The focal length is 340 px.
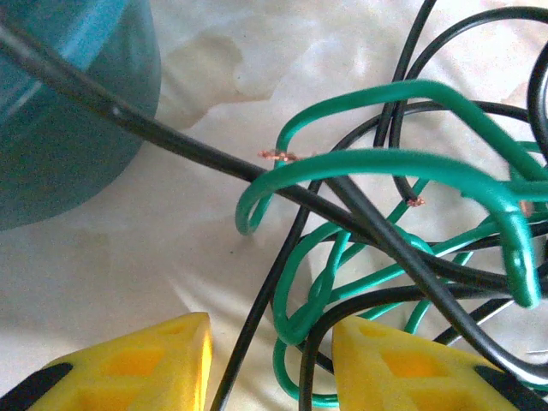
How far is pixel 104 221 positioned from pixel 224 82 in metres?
0.055

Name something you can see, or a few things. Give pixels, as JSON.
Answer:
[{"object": "teal tray", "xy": [60, 112]}]

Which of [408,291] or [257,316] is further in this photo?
[257,316]

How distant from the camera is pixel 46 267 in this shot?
0.092 metres

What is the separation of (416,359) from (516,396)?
19 mm

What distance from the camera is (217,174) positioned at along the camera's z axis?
10.1 cm

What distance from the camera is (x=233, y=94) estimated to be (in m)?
0.104

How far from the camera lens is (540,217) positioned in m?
0.102

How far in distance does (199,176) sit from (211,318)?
41mm

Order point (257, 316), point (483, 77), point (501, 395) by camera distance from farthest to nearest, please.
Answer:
point (483, 77)
point (257, 316)
point (501, 395)

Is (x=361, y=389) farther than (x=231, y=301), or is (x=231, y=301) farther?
(x=231, y=301)

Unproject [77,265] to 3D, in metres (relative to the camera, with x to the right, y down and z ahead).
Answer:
(-0.053, 0.016, 0.093)

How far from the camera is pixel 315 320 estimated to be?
0.083 m

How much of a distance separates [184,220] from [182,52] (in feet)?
0.173

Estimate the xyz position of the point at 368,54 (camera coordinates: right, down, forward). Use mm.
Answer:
(33, -51, 111)

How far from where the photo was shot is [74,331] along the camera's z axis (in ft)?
0.298

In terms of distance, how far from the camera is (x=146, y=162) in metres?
0.099

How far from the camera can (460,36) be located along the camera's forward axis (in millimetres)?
116
